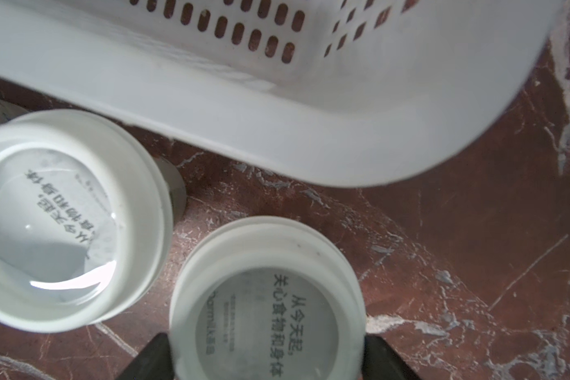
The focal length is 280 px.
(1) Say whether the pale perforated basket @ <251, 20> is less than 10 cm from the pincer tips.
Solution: No
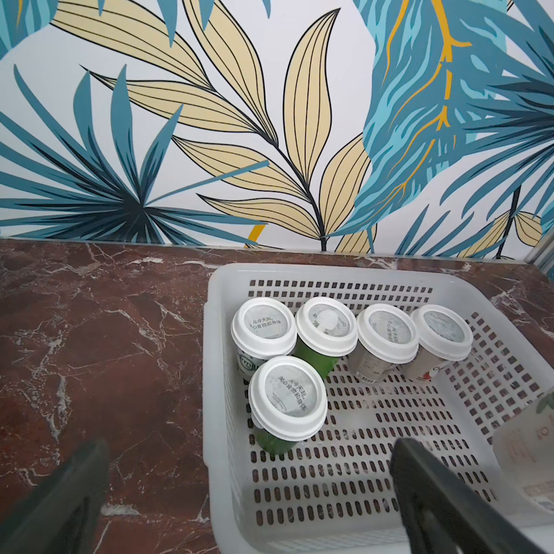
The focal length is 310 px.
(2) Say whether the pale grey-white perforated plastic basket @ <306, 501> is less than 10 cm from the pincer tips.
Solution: No
